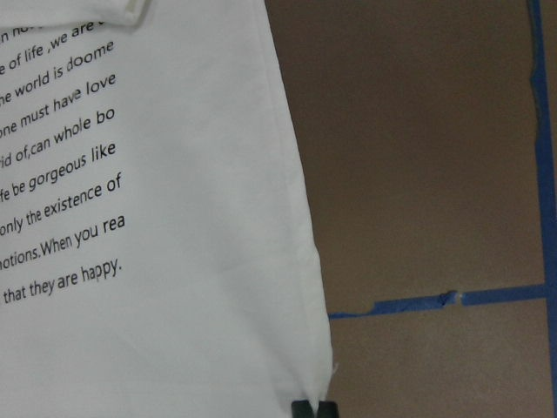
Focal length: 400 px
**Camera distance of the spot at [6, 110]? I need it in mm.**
283 millimetres.

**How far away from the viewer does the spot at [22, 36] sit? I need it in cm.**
27.7 centimetres.

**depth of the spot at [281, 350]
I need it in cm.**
21.0 centimetres.

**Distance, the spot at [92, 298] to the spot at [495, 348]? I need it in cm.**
26.6 centimetres.

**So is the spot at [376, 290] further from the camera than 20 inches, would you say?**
No.

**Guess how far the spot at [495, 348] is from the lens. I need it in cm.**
27.3 centimetres.

